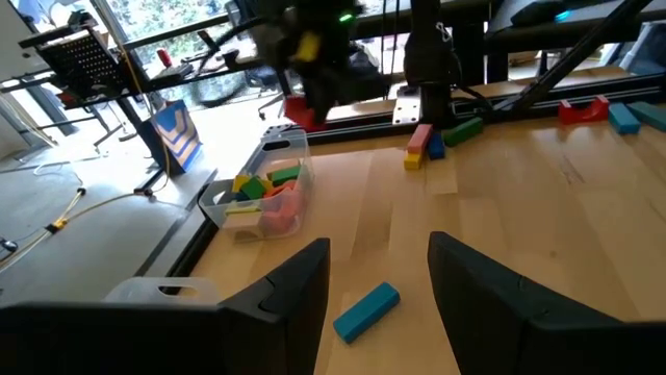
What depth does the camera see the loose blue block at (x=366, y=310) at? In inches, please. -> Estimated at 14.1 in.
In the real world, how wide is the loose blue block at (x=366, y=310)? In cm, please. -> Roughly 2.8 cm.
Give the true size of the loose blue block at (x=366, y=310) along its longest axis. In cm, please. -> Maybe 7.7 cm.
